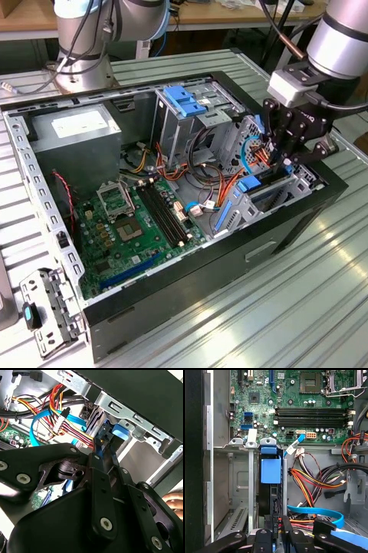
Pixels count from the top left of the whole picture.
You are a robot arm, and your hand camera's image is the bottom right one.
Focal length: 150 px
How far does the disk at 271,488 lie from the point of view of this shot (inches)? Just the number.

6.5

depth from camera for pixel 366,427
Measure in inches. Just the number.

12.6

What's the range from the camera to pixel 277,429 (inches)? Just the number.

11.8

